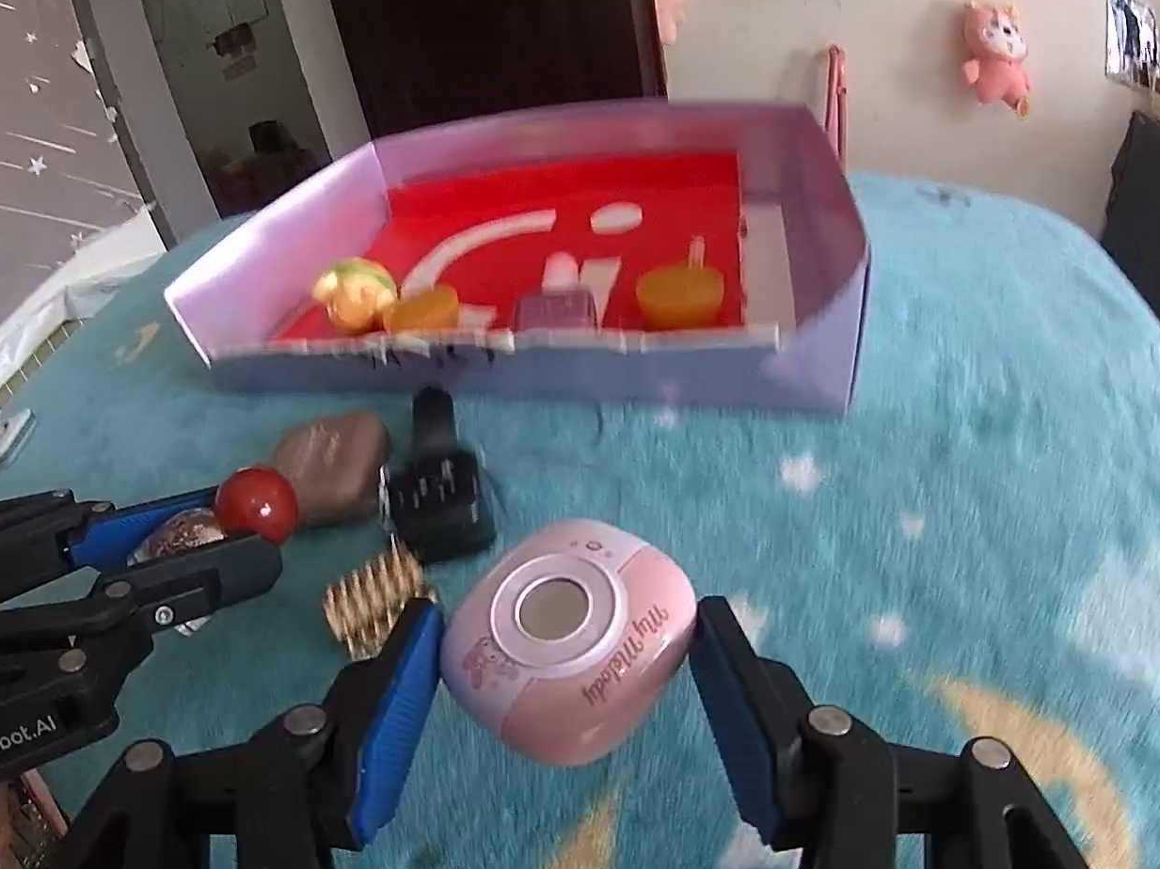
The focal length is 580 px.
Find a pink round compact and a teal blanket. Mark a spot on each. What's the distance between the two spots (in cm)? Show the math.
Pink round compact: at (564, 644), depth ≈ 10.2 cm
Teal blanket: at (1024, 547), depth ≈ 13.8 cm
Gap across the image ≈ 14.6 cm
Depth gap = 13.8 - 10.2 = 3.6 cm
Distance = √(gap across the image² + depth gap²) = √(14.6² + 3.6²) = 15.0 cm
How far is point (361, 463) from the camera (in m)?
0.199
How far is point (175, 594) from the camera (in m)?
0.115
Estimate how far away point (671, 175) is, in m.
0.333
